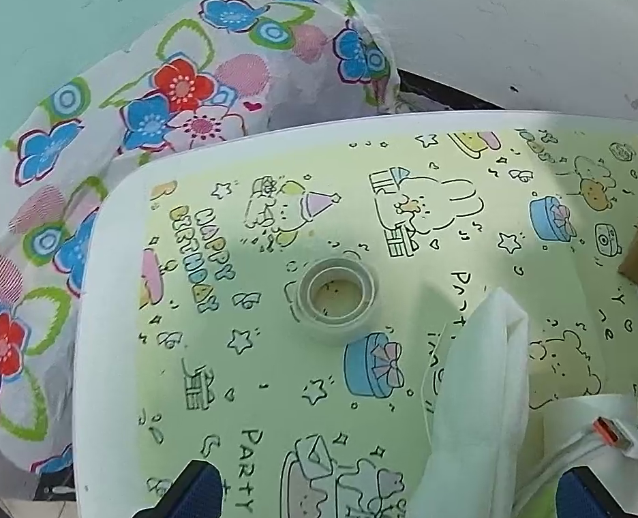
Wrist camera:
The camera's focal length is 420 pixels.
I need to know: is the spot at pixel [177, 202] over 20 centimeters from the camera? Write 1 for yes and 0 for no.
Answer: 1
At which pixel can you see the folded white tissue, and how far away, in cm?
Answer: [478, 436], 13 centimeters
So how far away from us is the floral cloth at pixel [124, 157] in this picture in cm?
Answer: 36
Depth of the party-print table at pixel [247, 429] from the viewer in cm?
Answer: 20
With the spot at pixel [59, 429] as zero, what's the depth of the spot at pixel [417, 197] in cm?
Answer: -5
